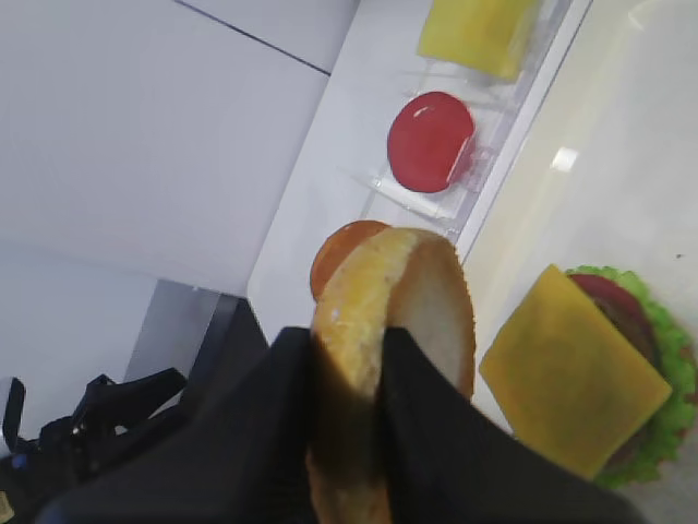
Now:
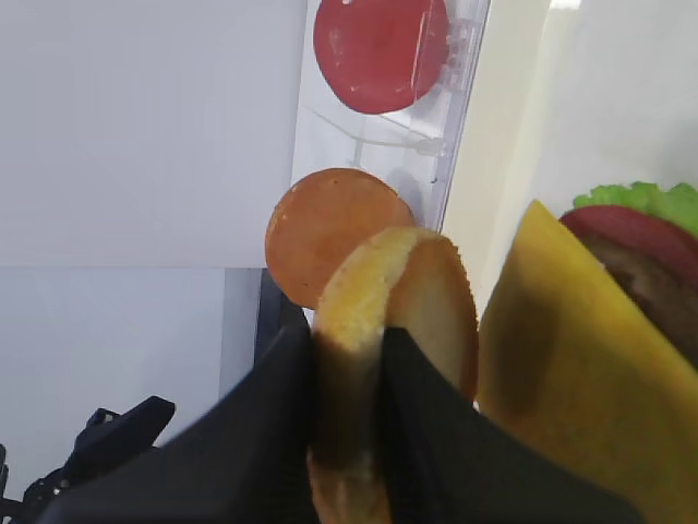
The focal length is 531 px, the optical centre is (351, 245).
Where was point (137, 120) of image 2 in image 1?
[155, 142]
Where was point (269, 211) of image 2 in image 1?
[245, 247]
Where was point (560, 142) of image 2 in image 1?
[549, 239]
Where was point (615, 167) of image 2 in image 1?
[585, 260]
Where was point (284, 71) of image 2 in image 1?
[289, 134]
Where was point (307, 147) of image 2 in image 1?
[299, 201]
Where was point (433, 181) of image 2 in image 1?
hidden
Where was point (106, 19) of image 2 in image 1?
[156, 53]
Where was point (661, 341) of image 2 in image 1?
[621, 339]
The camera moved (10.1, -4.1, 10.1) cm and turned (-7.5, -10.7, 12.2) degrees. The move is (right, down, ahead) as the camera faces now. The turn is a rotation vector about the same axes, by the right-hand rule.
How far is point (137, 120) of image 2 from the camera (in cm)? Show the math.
Match in image 1: (155, 142)
Lens distortion: small
Corrected for the turn = (155, 142) rotated by (7.5, 10.7, -12.2) degrees = (233, 109)
Shift in x = 233 - 137 = 96 px
Pixels from centre = 233 - 351 = -118 px
Depth = (focal length * move right - pixels from centre * move ahead) / shift = (531 * 10.1 - (-118) * 10.1) / 96 = (5363.1 - (-1191.8)) / 96 = 6554.9 / 96 = 68.3 cm
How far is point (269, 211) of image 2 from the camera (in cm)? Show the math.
Match in image 1: (245, 247)
Lens distortion: small
Corrected for the turn = (245, 247) rotated by (7.5, 10.7, -12.2) degrees = (340, 190)
Shift in x = 340 - 269 = 71 px
Pixels from centre = 340 - 351 = -11 px
Depth = (focal length * move right - pixels from centre * move ahead) / shift = (531 * 10.1 - (-11) * 10.1) / 71 = (5363.1 - (-111.1)) / 71 = 5474.2 / 71 = 77.1 cm
